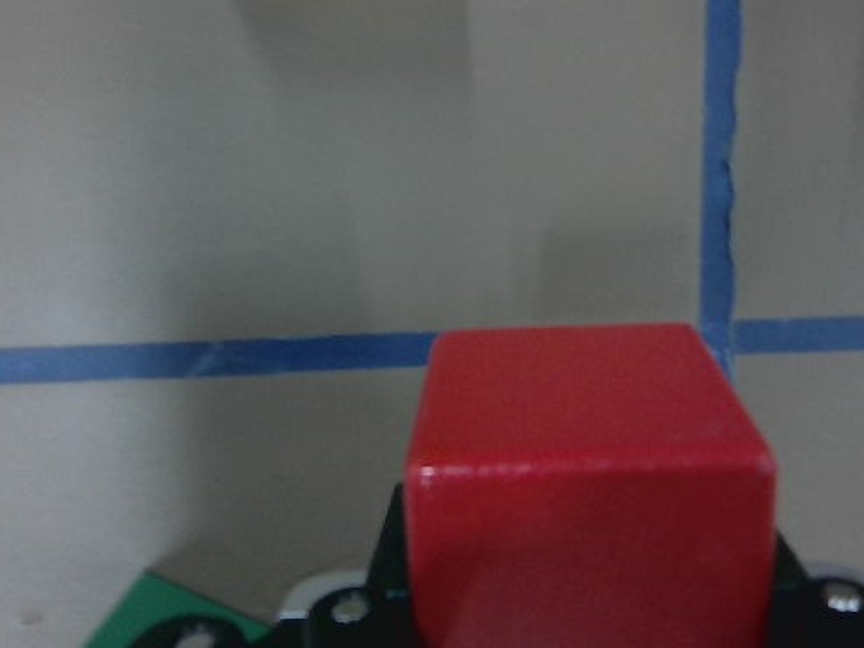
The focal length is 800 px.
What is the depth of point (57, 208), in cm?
21.0
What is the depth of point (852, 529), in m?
0.230
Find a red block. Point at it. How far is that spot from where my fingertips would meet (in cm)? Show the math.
Where the fingertips would meet: pixel (567, 523), depth ≈ 16.0 cm
Red block: pixel (591, 474), depth ≈ 10.7 cm
Ahead = object depth - fingertip depth = 10.7 - 16.0 = -5.3 cm
Right of the fingertips ≈ -0.1 cm
Down from the fingertips ≈ -2.6 cm
Total distance = √(ahead² + right² + down²) = √((-5.3)² + (-0.1)² + (-2.6)²) = 5.9 cm
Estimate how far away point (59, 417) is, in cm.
21.7
